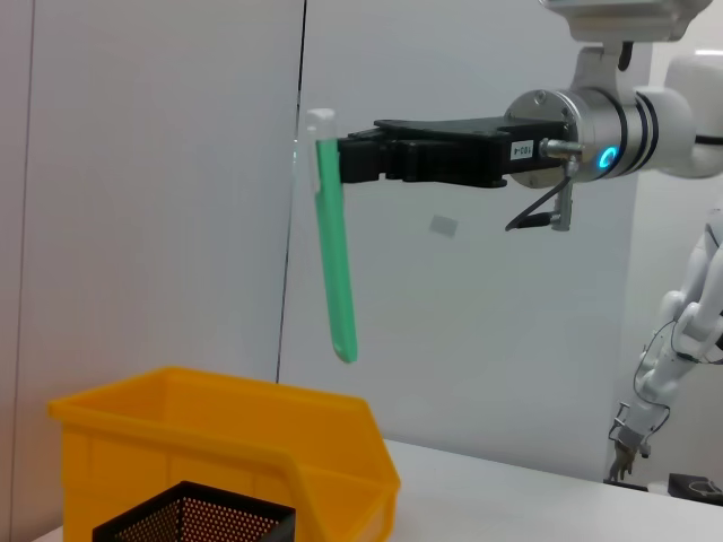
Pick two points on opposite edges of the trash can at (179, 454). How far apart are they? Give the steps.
Physical span ~ 23.2 cm
Opposite edges: (62, 454), (389, 454)
Span in pixels = 389 - 62 = 327 px
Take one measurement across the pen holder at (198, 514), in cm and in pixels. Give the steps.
Physical span ~ 8.3 cm
Opposite edges: (128, 511), (295, 511)
Span in pixels = 295 - 128 = 167 px
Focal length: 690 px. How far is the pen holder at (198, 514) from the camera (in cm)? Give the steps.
Distance = focal length * physical span / span in pixels = 690 * 8.3 / 167 = 34.3 cm
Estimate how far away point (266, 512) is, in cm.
36.4
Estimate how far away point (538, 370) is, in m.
0.773
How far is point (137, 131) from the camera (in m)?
0.593
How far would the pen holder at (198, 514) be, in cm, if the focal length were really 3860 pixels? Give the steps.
Distance = focal length * physical span / span in pixels = 3860 * 8.3 / 167 = 191.8 cm
